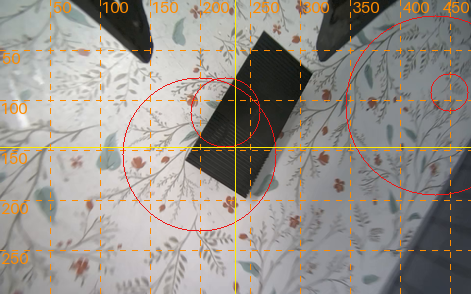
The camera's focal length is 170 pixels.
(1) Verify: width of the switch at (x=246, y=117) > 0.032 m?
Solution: Yes
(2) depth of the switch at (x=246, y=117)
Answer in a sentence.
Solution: The z-distance from the camera to the switch at (x=246, y=117) is 0.16 m.
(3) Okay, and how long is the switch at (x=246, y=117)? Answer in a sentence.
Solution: A ruler laid along the switch at (x=246, y=117) would read about 0.14 m.
